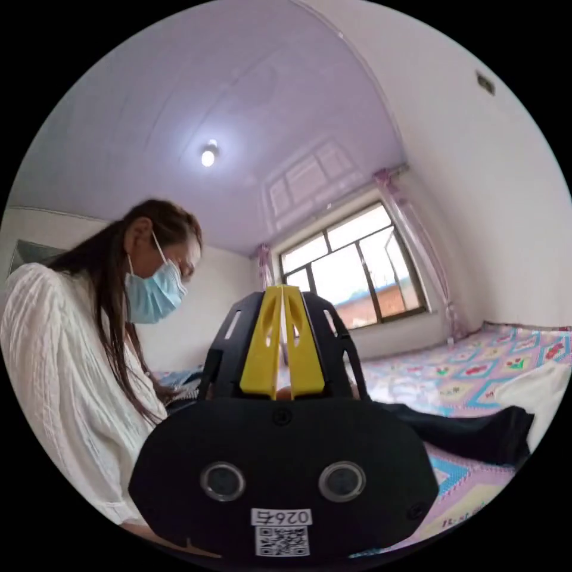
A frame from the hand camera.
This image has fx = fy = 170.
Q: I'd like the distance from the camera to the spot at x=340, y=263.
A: I'd say 7.6 ft.
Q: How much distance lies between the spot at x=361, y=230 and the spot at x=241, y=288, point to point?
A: approx 6.9 ft
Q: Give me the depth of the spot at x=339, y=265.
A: It's 7.6 ft away.
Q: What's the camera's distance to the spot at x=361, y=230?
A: 7.1 ft.
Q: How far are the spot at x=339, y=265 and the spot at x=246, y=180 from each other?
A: 5.4 ft
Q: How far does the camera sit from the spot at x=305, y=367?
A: Depth: 0.2 ft.
